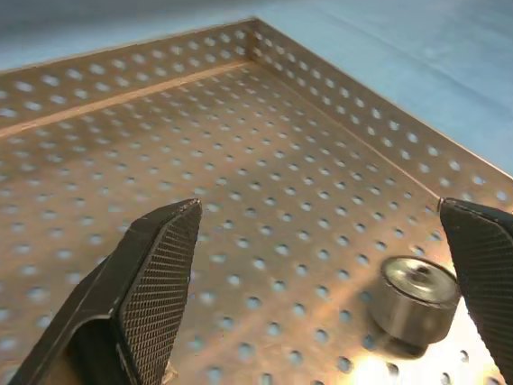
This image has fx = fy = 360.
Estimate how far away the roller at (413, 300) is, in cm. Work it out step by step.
Physical size ≈ 3.8 cm
Opposite edges: (401, 340), (427, 260)
Size in pixels = √((427 − 401)² + (340 − 260)²) = 84 px
Depth = focal length × physical size / size in pixels = 360 × 3.8 / 84 = 16.3 cm
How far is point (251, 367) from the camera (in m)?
0.150
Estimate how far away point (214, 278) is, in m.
0.176
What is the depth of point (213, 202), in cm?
20.9
